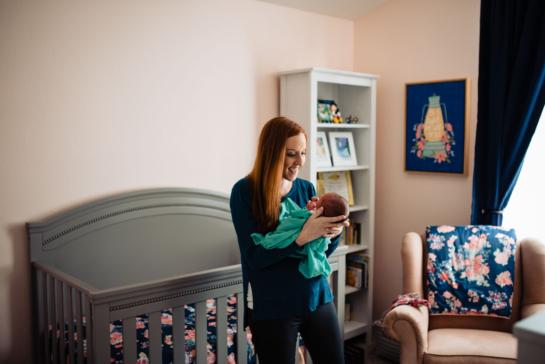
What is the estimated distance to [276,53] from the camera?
3006 millimetres

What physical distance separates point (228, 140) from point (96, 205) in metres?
0.92

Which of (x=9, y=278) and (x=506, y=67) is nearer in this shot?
(x=9, y=278)

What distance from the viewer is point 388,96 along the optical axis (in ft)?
10.7

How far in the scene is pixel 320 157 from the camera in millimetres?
2965

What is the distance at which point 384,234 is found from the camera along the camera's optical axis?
3.38m

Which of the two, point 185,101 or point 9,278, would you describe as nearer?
point 9,278

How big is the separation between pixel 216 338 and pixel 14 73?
1542mm

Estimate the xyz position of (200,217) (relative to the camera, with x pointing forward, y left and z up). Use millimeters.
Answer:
(2639, 438, -214)

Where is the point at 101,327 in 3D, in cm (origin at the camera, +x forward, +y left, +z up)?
(145, 57, -48)

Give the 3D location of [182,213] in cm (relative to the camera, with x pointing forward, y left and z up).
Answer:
(256, 53, -18)

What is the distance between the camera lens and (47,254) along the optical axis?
2.13 metres

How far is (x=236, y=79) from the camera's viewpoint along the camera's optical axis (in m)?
2.82

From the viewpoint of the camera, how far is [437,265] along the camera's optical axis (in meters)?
2.48

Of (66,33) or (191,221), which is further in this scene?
(191,221)

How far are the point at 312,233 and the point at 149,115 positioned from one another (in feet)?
4.87

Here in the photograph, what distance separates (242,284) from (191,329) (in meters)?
0.42

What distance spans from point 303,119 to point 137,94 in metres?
1.05

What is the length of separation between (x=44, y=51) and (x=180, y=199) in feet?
3.38

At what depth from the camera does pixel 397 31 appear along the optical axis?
10.4 ft

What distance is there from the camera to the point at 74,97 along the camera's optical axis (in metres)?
2.22
